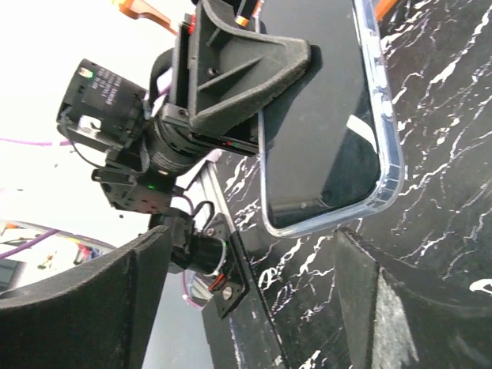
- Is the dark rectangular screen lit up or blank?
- Blank and dark
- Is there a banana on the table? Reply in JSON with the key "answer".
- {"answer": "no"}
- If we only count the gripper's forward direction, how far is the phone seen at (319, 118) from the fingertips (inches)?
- 1.4 inches
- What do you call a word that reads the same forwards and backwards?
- A word that reads the same in both directions is called a palindrome.
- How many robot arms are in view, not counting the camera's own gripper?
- There is one robot arm in view.
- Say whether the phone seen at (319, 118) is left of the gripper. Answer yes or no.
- No
